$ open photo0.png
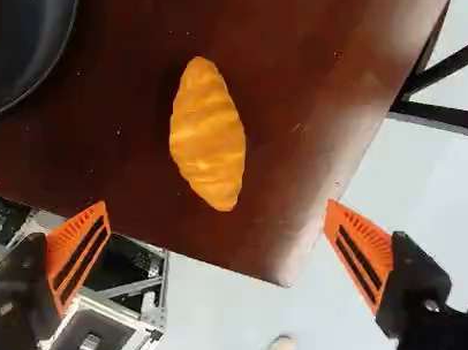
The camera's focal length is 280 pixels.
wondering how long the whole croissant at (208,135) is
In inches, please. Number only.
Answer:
4.8
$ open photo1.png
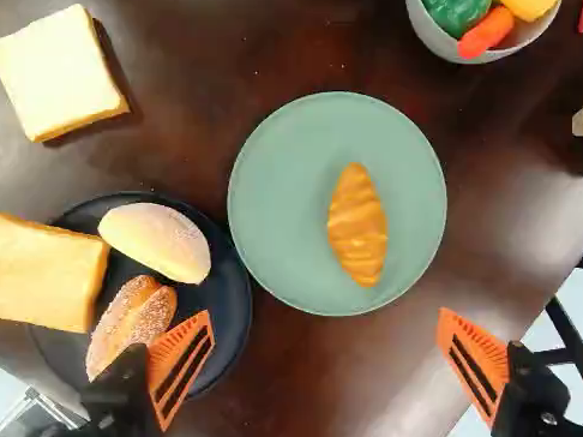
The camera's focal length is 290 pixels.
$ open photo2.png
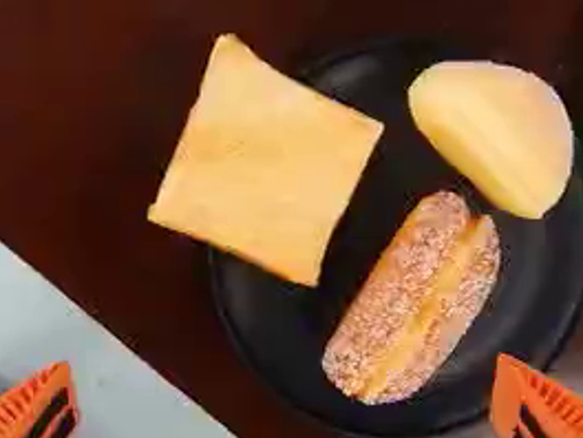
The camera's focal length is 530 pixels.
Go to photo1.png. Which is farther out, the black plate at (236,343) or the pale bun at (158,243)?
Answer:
black plate
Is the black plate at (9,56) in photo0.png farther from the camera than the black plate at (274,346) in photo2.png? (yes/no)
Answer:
No
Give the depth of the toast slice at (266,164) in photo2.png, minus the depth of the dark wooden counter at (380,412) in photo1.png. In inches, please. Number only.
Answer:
-3.0
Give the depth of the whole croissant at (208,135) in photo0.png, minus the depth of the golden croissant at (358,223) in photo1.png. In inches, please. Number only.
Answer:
-3.5
